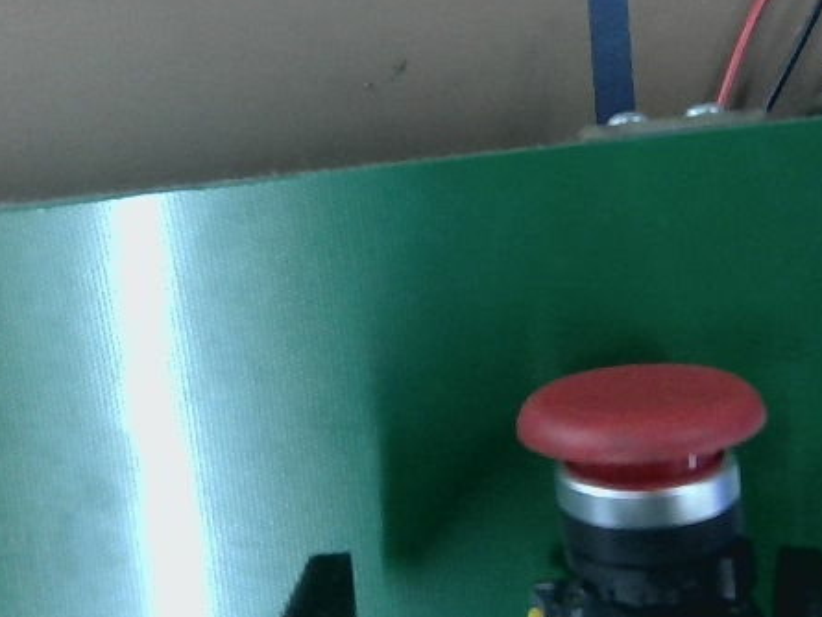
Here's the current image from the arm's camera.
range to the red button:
13.9 cm
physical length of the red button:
4.1 cm
